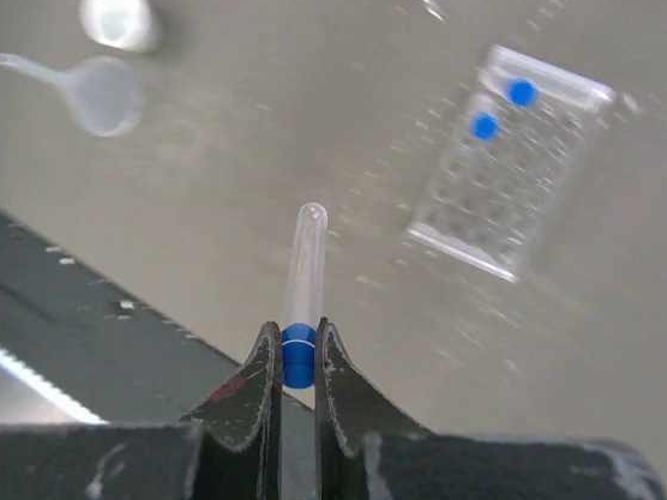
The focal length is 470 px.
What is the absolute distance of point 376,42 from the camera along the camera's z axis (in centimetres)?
34.9

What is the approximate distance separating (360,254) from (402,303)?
0.049 m

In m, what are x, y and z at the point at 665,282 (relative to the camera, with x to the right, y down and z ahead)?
(0.229, 0.023, 0.330)

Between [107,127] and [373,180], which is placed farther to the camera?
[107,127]

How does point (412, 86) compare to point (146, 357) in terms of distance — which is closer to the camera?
point (412, 86)

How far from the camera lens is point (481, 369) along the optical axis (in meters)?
0.355

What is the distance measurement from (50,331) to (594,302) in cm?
44.9

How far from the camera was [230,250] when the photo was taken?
0.380 m

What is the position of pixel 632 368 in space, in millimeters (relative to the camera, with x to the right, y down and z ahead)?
(214, 85, 338)

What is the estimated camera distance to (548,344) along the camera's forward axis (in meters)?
0.346

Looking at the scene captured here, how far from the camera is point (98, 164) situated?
39.3 cm

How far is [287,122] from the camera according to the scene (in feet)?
1.195

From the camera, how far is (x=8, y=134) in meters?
0.405

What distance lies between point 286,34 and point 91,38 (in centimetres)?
16.7

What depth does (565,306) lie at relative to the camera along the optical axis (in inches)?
13.46

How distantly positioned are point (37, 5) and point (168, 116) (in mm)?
152

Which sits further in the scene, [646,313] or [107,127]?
[107,127]
